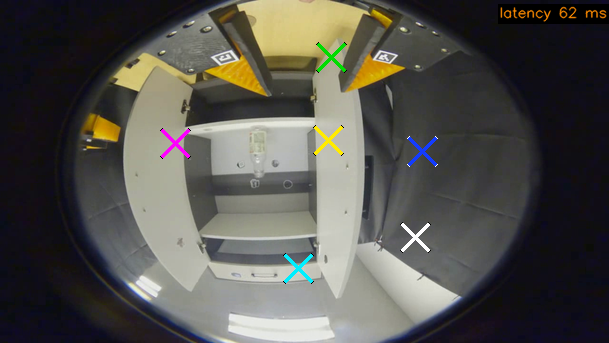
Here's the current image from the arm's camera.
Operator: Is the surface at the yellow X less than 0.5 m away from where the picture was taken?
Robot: Yes
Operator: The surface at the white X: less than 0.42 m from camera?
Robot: No
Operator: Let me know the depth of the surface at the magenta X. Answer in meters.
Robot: About 0.353 m
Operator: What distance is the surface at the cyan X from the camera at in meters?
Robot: About 0.543 m
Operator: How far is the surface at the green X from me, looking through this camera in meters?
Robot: About 0.276 m
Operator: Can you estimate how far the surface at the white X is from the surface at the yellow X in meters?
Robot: About 1.089 m
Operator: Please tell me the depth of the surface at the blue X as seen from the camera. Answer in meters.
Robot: About 0.749 m
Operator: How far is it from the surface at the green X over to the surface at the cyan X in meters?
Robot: About 0.867 m
